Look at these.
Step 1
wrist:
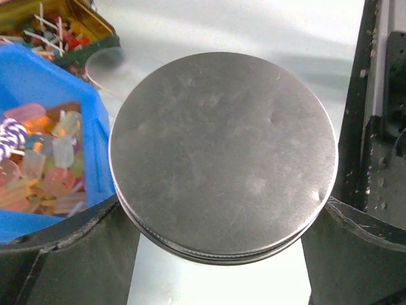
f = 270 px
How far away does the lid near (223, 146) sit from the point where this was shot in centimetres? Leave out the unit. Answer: 9.5
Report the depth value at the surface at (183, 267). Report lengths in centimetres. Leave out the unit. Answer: 21.6
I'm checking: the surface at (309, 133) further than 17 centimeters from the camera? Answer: No.
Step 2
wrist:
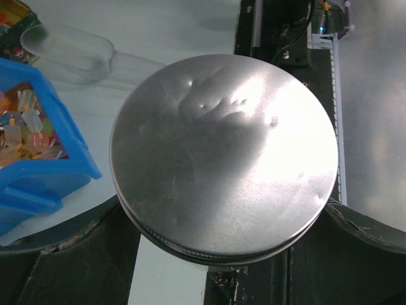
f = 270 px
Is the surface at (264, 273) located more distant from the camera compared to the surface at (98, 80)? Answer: No.
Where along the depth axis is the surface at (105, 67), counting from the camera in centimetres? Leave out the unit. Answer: 41.0
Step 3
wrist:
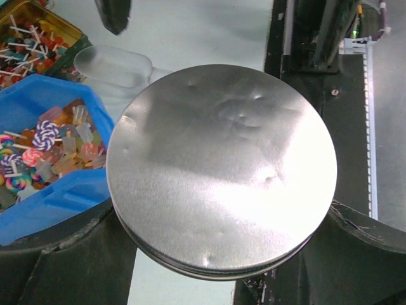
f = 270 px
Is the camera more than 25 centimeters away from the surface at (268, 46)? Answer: Yes.
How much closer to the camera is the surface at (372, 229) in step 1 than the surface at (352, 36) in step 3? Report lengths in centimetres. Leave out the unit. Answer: 32.3
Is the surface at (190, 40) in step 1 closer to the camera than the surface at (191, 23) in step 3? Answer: Yes.
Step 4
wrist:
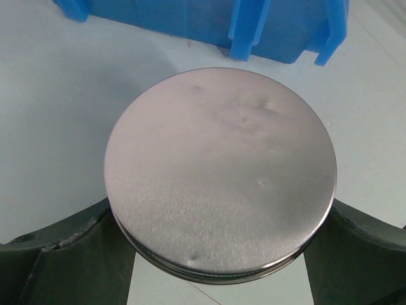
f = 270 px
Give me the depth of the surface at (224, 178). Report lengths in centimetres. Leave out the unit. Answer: 9.1
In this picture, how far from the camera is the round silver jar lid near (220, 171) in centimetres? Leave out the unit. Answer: 9.2
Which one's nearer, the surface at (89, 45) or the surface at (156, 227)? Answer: surface at (156, 227)
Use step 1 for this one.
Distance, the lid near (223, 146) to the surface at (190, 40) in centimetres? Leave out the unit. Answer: 34.1
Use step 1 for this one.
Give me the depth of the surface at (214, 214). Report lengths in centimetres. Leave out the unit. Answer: 8.5
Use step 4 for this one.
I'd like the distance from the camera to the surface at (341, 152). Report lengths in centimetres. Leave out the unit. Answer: 20.7
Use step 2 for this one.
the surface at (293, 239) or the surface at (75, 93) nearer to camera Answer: surface at (293, 239)
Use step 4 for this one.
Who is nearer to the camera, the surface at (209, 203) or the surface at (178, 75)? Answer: surface at (209, 203)
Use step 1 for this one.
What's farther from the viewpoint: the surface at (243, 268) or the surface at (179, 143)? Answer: surface at (243, 268)
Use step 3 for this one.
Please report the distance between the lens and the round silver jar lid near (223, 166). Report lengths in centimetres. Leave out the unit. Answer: 9.3
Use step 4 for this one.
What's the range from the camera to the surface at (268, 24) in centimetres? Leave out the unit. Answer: 18.9
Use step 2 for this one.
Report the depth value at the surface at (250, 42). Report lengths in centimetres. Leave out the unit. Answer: 43.5
